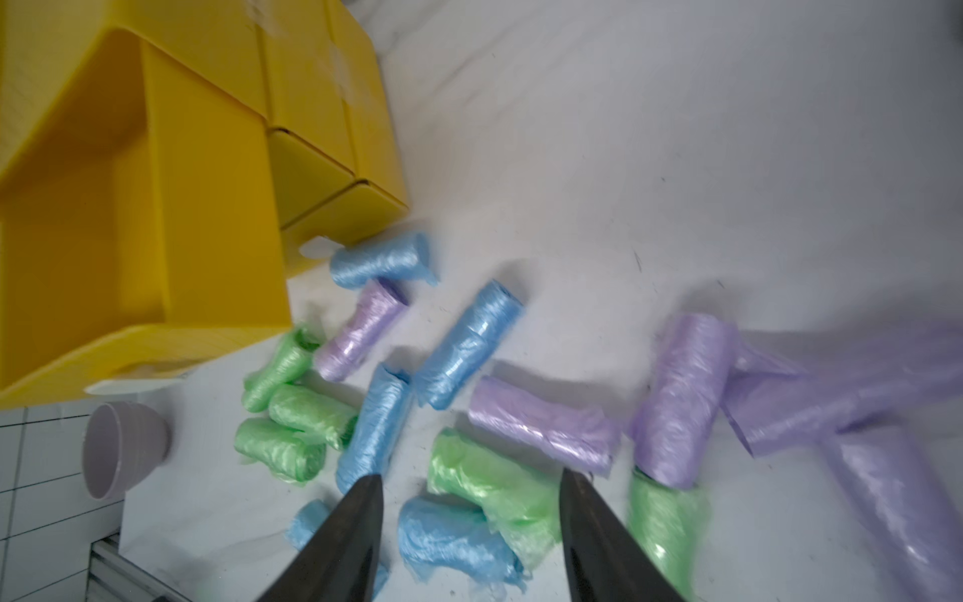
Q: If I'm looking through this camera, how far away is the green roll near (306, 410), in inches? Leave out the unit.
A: 13.0
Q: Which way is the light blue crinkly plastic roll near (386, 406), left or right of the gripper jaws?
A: left
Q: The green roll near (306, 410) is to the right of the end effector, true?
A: no
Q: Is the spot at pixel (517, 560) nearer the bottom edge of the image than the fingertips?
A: yes
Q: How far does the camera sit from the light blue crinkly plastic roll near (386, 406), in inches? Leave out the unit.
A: 11.5
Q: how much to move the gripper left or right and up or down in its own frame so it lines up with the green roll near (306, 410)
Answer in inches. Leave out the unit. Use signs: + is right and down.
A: (-6.4, 5.9)
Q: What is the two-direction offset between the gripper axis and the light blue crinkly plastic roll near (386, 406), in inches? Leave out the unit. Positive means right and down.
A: (-2.9, 4.7)
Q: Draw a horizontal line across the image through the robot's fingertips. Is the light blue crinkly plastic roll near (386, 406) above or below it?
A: above
